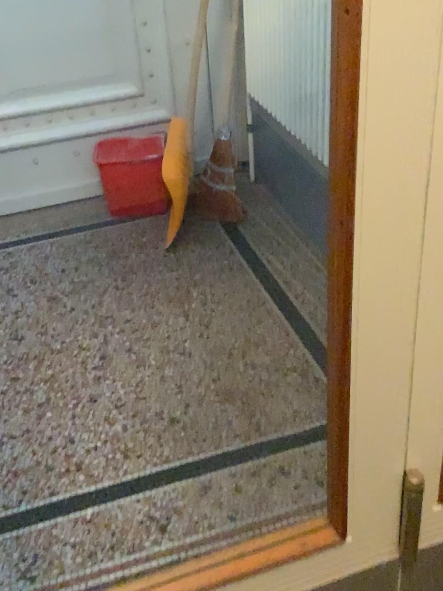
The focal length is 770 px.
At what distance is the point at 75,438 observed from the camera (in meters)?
2.10

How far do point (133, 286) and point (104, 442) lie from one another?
2.52 ft

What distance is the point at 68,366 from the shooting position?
2364 millimetres

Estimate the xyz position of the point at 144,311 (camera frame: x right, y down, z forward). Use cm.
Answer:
(-26, 5, 259)

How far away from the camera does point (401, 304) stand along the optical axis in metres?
1.04

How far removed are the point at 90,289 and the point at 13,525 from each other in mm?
1031

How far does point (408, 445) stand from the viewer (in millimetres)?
1200

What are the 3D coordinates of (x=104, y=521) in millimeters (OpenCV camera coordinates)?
(-278, 537, 1858)

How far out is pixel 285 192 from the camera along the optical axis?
2.98 metres

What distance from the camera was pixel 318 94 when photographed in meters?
2.52

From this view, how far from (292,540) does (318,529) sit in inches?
2.3

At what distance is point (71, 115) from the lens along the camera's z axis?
3.06 metres

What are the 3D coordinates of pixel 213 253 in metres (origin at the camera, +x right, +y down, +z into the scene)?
(-0.03, -0.16, 2.90)

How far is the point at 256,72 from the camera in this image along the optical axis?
2.86 m

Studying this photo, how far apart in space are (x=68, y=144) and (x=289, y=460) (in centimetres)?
174

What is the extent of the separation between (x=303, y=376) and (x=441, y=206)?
1325 mm

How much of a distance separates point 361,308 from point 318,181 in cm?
170

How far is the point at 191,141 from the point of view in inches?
131
